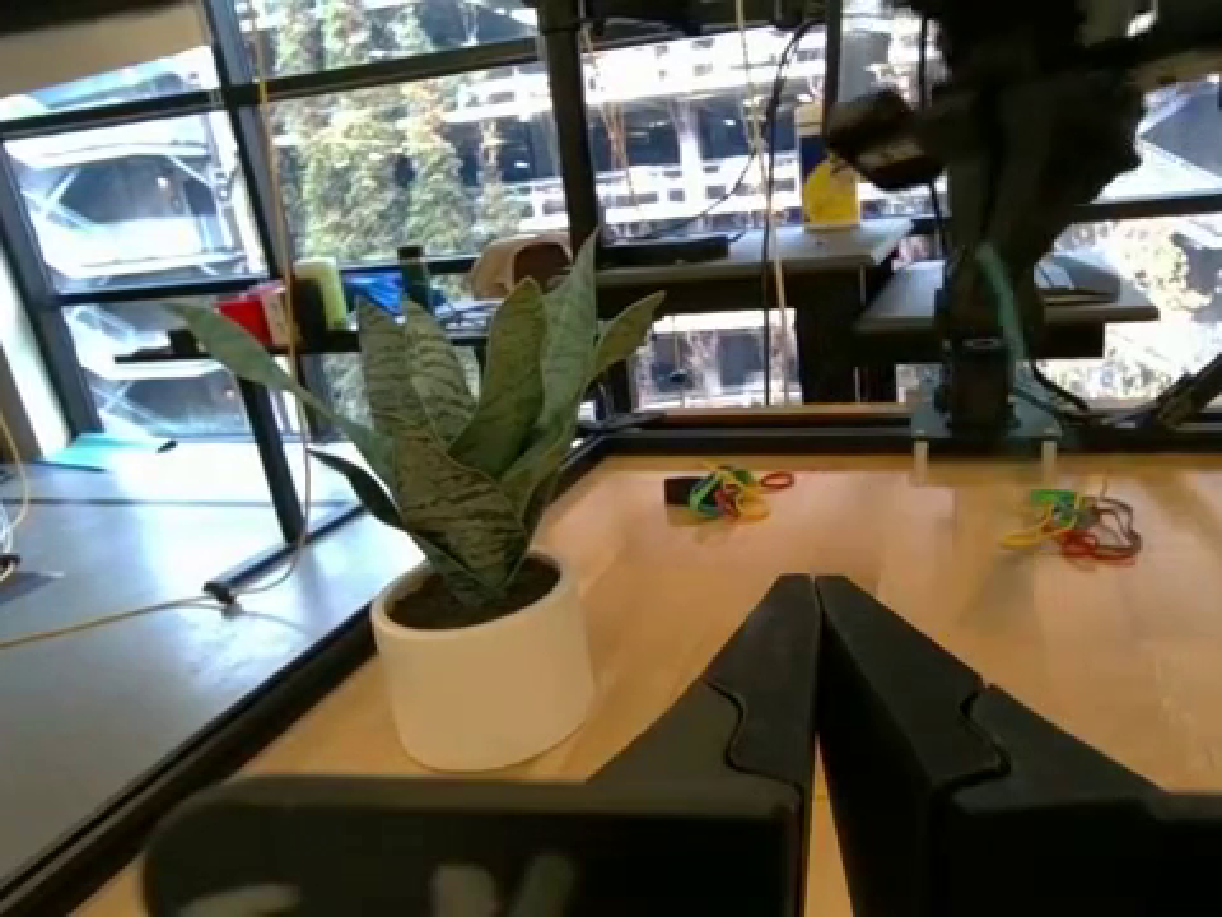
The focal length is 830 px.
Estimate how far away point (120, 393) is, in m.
4.461
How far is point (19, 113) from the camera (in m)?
3.820
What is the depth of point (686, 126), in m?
2.315
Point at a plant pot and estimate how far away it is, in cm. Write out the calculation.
Position in the image: (490, 683)
Endpoints: (386, 679), (587, 646)
Size in the image = √((587 − 386)² + (679 − 646)²) = 204 px
Actual size ≈ 9.4 cm
Distance from the camera = focal length × actual size ÷ size in the image = 830 × 9.4 ÷ 204 = 38.2 cm
